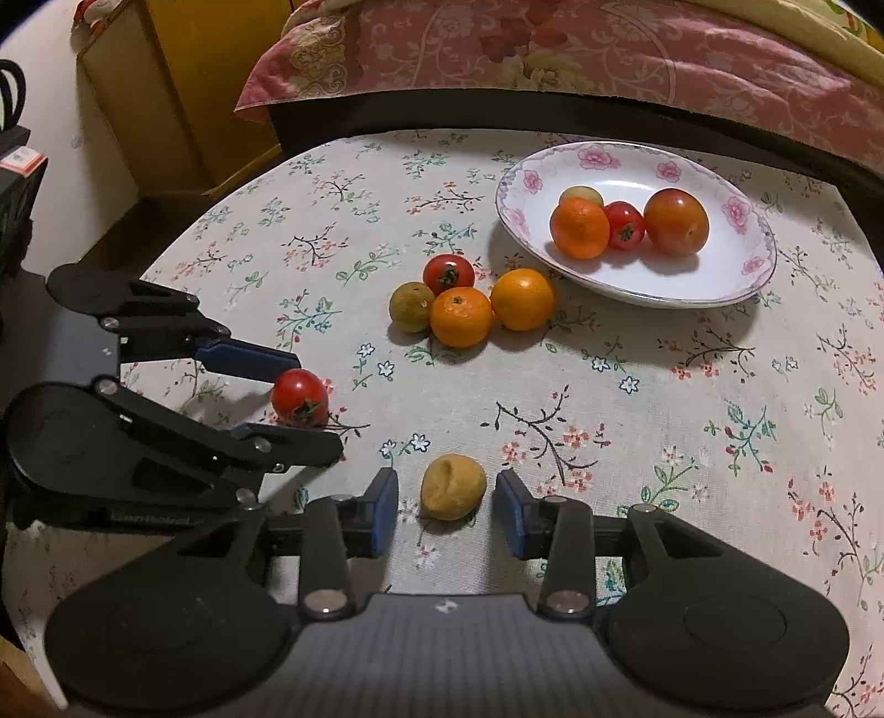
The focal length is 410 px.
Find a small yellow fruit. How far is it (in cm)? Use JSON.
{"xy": [453, 486], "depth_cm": 13.6}
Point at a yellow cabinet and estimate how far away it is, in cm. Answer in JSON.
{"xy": [210, 83], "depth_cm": 55.6}
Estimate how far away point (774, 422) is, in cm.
15.8
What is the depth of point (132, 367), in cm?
24.3
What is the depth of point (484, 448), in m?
0.180
